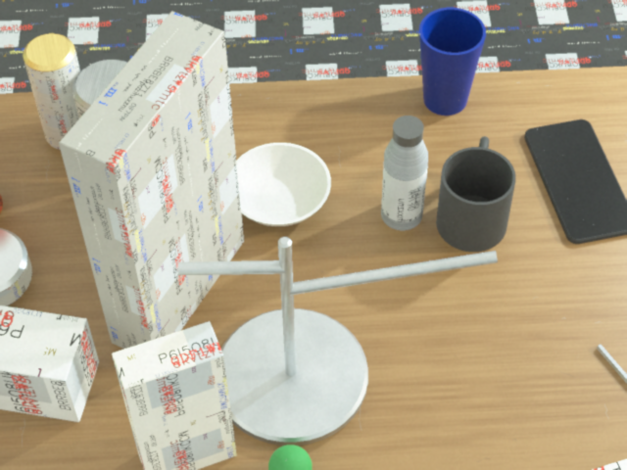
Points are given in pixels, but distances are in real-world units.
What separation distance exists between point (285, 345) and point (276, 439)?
0.088 m

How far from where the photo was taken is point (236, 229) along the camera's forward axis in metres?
1.307

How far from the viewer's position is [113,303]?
119.7 centimetres

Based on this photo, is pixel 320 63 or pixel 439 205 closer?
pixel 439 205

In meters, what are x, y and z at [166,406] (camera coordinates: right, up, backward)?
(-0.123, -0.144, -1.078)

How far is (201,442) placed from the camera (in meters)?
1.149

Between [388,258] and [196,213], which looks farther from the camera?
[388,258]

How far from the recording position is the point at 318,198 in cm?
135.4

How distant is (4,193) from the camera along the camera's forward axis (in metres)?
1.381

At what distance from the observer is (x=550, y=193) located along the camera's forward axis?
1364mm

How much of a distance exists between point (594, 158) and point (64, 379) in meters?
0.615

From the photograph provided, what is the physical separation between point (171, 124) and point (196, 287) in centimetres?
24.3

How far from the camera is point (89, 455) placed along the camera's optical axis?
119.7 cm

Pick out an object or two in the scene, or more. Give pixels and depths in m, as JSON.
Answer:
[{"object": "bottle", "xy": [405, 174], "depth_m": 1.272}, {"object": "can", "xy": [53, 83], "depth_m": 1.324}]

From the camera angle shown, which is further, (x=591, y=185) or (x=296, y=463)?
(x=591, y=185)

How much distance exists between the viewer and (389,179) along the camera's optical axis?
4.230 ft

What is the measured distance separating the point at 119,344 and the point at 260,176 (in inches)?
9.73

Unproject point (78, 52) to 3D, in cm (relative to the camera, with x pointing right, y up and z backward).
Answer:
(-46.4, 36.2, -254.8)
